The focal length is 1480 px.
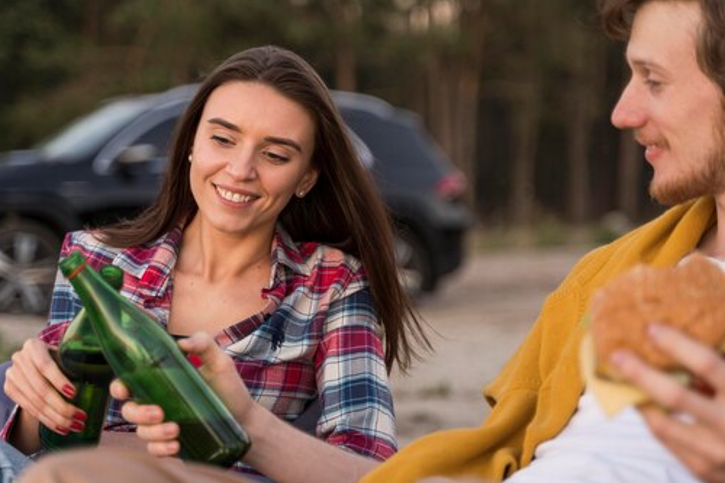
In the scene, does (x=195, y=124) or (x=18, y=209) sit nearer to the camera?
(x=195, y=124)

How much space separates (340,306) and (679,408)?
4.98 feet

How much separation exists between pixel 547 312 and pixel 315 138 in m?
0.73

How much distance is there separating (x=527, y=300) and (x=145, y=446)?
10082 millimetres

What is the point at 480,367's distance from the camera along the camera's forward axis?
8785mm

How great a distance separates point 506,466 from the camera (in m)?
2.59

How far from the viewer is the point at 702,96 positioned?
257 cm

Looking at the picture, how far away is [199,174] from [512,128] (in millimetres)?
24786

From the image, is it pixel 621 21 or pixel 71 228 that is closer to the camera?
pixel 621 21

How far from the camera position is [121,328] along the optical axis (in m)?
2.45

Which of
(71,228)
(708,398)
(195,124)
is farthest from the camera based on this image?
(71,228)

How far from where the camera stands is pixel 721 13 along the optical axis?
100 inches

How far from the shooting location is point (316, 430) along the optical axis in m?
3.02

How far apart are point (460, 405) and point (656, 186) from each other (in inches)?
192

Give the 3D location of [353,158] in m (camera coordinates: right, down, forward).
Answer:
(-0.02, -0.18, 3.30)

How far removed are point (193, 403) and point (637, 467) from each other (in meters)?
0.70

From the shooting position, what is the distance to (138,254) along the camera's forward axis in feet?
10.6

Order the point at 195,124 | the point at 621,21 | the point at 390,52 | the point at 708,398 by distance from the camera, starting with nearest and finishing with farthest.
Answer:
the point at 708,398 < the point at 621,21 < the point at 195,124 < the point at 390,52

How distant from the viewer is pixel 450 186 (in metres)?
11.6

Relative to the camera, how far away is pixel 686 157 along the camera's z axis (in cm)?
259

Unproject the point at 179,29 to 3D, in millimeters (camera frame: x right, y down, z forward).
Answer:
(-2720, -3139, 21960)

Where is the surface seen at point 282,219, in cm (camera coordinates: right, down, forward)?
(-18, -5, 339)

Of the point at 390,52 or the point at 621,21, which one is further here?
the point at 390,52
